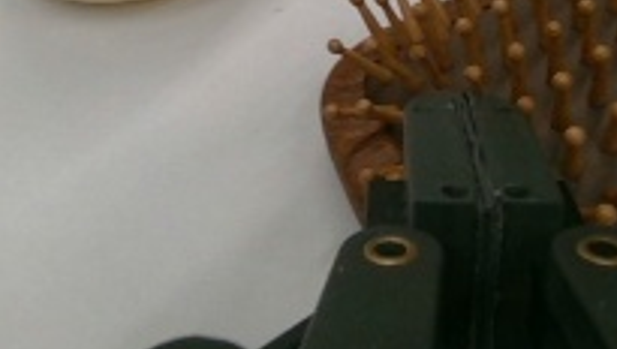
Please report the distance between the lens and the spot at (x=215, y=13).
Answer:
18.8 centimetres
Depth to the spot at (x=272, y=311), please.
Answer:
13.7 centimetres
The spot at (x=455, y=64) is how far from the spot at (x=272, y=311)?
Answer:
6.2 centimetres
